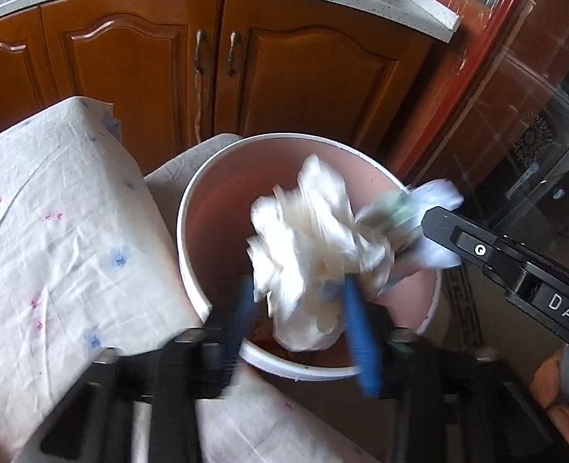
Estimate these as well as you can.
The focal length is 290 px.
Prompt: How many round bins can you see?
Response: There is one round bin in view.

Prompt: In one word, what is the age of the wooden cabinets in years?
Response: Unknown

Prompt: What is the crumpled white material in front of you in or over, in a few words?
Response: The round, white-rimmed bin

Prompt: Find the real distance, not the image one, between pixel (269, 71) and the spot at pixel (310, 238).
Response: 0.563m

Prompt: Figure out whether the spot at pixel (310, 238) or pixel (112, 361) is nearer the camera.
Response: pixel (112, 361)

